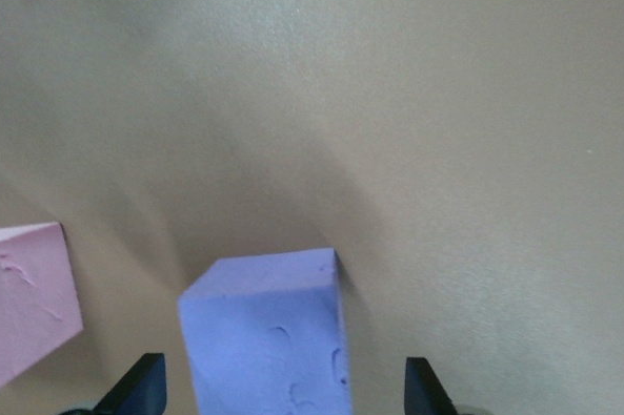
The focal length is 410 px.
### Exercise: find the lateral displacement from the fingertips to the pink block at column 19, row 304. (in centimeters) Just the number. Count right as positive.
-12.2

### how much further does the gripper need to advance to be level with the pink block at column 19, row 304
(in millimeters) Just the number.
20

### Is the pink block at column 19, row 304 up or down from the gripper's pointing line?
up

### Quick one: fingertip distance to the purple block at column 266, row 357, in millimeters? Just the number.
18

